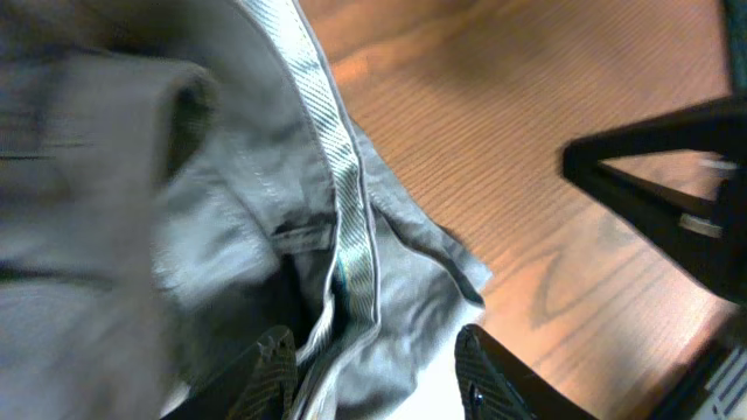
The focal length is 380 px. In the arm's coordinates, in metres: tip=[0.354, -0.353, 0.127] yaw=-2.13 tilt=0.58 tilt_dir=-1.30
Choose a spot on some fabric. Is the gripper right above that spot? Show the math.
Fabric: at (214, 221)
Spot straight below the gripper: (287, 265)
Gap right in the image ≈ -0.036 m
Gap up in the image ≈ 0.024 m
Image right, in the arm's axes = (cos(yaw), sin(yaw)) = (cos(-2.13), sin(-2.13)) = (-0.531, -0.848)
Image up, in the arm's axes = (-sin(yaw), cos(yaw)) = (0.848, -0.531)
Move = gap right × image right + gap up × image up = -0.036 × (-0.531, -0.848) + 0.024 × (0.848, -0.531) = (0.039, 0.018) m
New position = tip + move = (0.354, -0.353) + (0.039, 0.018) = (0.393, -0.335) m
Distance to move = √(0.039² + 0.018²) = 0.043 m
Lined up (within 0.02 m)? 0.043 ≥ 0.02, so no
